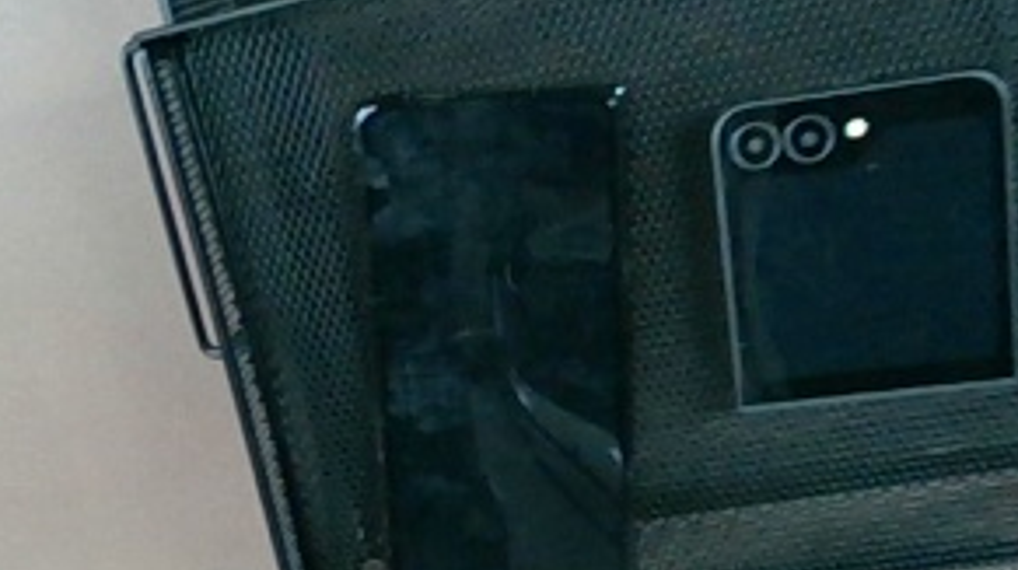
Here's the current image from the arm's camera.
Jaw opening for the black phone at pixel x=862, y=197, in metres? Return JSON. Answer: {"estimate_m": 0.069}
